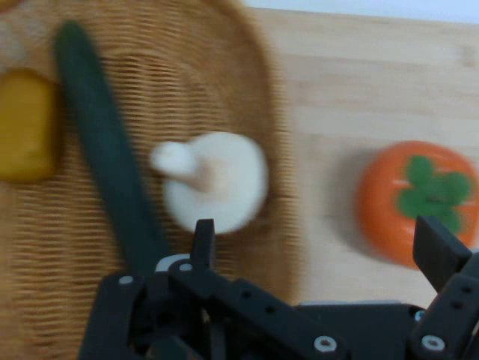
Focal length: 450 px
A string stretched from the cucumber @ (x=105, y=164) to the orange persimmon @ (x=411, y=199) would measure 20.6 cm.
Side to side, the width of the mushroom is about 8.0 cm.
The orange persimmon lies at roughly 28.8 cm from the camera.
